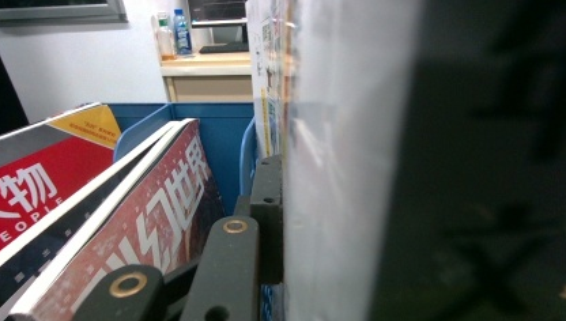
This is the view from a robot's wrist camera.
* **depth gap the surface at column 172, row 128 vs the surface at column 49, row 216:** 97 millimetres
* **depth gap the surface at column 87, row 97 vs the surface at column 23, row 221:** 1225 millimetres
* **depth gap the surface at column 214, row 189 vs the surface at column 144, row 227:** 121 millimetres
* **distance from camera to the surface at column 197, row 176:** 239 millimetres
